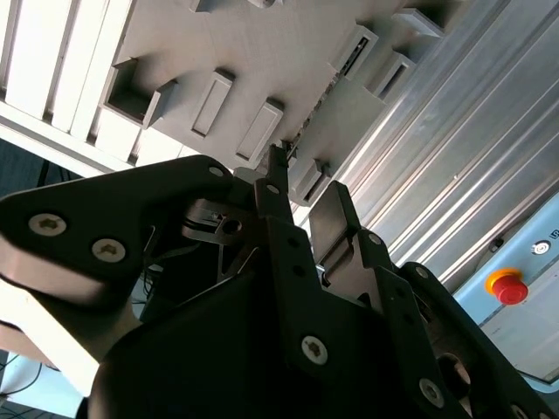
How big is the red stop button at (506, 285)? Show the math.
Physical size ≈ 3.6 cm
Edge pixels: (506, 268), (506, 305)
Apparent size = 305 - 268 = 37 px
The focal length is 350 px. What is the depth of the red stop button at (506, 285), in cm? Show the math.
Depth = focal length · physical size / apparent size = 350 · 3.6 / 37 = 34.1 cm
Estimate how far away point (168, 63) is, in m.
0.277
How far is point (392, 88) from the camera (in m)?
0.265
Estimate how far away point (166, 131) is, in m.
0.307
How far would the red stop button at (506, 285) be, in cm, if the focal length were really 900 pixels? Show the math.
Depth = focal length · physical size / apparent size = 900 · 3.6 / 37 = 87.6 cm
